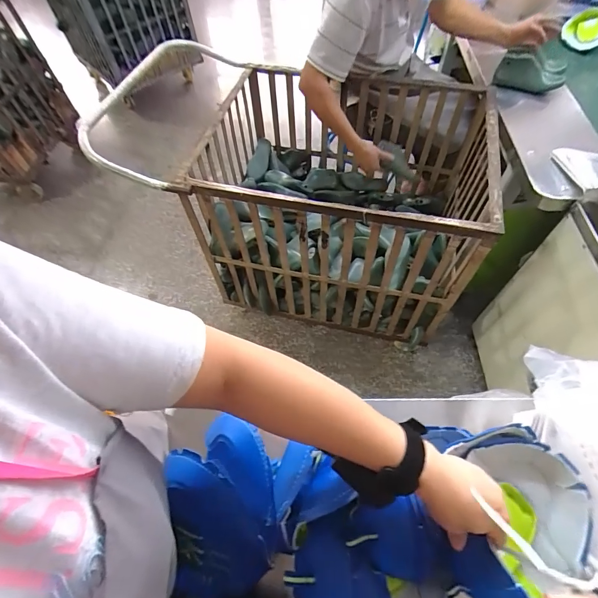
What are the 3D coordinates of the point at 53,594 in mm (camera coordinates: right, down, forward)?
(-122, 147, 173)

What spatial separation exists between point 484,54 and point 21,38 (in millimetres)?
2387

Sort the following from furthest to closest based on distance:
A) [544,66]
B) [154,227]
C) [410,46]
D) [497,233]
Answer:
[154,227] → [410,46] → [544,66] → [497,233]

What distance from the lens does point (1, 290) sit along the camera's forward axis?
18.3 cm

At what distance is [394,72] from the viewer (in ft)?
3.83

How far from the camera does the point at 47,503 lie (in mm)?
175

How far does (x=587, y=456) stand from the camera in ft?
1.42

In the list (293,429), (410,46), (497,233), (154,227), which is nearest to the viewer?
(293,429)

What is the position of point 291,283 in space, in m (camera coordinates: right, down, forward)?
(-0.027, -0.054, 1.209)

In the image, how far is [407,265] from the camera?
115.0 centimetres

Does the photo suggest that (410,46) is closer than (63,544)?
No

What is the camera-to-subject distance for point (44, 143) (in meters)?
2.04

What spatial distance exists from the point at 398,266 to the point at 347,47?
2.103ft

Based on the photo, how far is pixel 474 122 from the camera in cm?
116.4

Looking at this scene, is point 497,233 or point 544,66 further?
point 544,66

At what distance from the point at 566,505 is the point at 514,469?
0.187 feet

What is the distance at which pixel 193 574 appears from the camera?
394 mm

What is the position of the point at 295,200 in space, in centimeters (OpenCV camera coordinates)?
(-0.9, -24.2, 85.2)

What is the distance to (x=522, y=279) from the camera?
1070mm

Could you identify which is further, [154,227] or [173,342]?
[154,227]

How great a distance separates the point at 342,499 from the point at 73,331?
31.4 cm

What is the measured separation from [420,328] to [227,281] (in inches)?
28.16

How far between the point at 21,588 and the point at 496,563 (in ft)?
1.33
